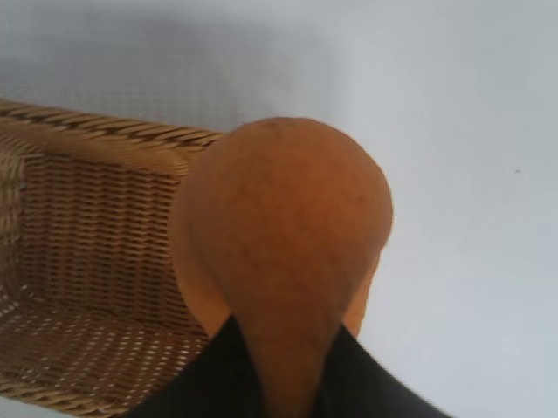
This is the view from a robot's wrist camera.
Guess how far point [144, 42] is from the lens.

Around 34.8 cm.

Could you estimate how far point [405, 154] is from the camera?

Around 32.9 cm.

Measured from the camera, is point [223, 358] farther than point [503, 85]? (Y/N)

N.

How far is it from point [99, 232] over to point [405, 154]?

Around 24.3 cm.

What distance is point [24, 291] from the camera at?

Around 37.0 cm.

Between point [144, 42] and point [311, 30], how far is it?

Around 12.9 cm.

How far into the scene is point [99, 232], counting from the camera?

Around 35.4 cm.

